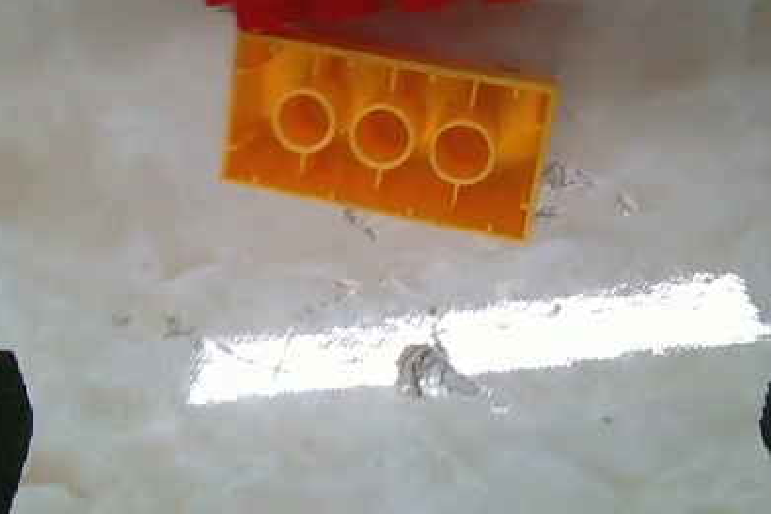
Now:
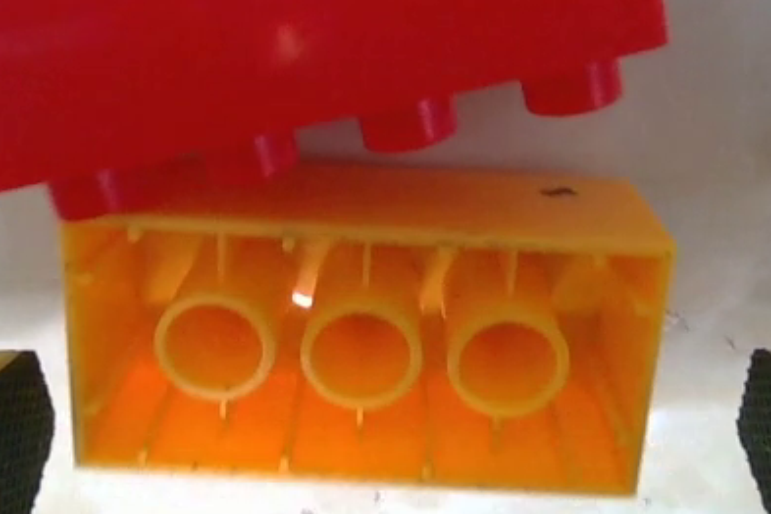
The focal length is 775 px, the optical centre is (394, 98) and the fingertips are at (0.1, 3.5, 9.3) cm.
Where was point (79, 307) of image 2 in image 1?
[237, 85]
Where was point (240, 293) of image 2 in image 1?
[322, 90]
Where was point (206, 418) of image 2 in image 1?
[294, 165]
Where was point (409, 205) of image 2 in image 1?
[422, 56]
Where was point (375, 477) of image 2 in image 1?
[380, 209]
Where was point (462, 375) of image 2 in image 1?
[435, 154]
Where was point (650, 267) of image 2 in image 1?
[544, 101]
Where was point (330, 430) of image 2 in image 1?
[362, 183]
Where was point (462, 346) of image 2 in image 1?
[438, 135]
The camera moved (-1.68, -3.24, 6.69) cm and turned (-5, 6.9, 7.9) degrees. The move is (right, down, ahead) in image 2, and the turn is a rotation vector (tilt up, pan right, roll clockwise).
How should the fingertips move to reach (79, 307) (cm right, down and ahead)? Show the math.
Match in image 1: (237, 85)
Lens distortion: small
Corrected for the turn = (237, 85) rotated by (5, -6.9, -7.9) degrees = (131, 45)
Parallax in y = 45 - 307 = -262 px
Pixels from centre = 45 - 98 = -53 px
Depth = (focal length * move down - pixels from centre * move ahead) / parallax = (775 * (-3.24) - (-53) * 6.69) / (-262) = (-2511 - (-354.57)) / (-262) = -2156.43 / (-262) = 8.2 cm
Right of the camera = (x - centre x) * depth / focal length = (79 - 394) * 8.2 / 775 = -3.3 cm
Down from the camera = (y - centre y) * depth / focal length = (307 - 98) * 8.2 / 775 = 2.2 cm
From the fingertips = (right, down, depth) - fingertips = (-3.3, 2.2, 8.2) - (0.1, 3.5, 9.3) = (-3.4, -1.3, -1.1) cm
Would closing now pinch that exact spot? maybe
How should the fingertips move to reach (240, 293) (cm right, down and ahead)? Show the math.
Match in image 1: (322, 90)
Lens distortion: small
Corrected for the turn = (322, 90) rotated by (5, -6.9, -7.9) degrees = (221, 38)
Parallax in y = 38 - 293 = -255 px
Pixels from centre = 38 - 98 = -60 px
Depth = (focal length * move down - pixels from centre * move ahead) / parallax = (775 * (-3.24) - (-60) * 6.69) / (-255) = (-2511 - (-401.4)) / (-255) = -2109.6 / (-255) = 8.3 cm
Right of the camera = (x - centre x) * depth / focal length = (240 - 394) * 8.3 / 775 = -1.6 cm
Down from the camera = (y - centre y) * depth / focal length = (293 - 98) * 8.3 / 775 = 2.1 cm
From the fingertips = (right, down, depth) - fingertips = (-1.6, 2.1, 8.3) - (0.1, 3.5, 9.3) = (-1.7, -1.4, -1.0) cm
Would closing now pinch that exact spot? maybe
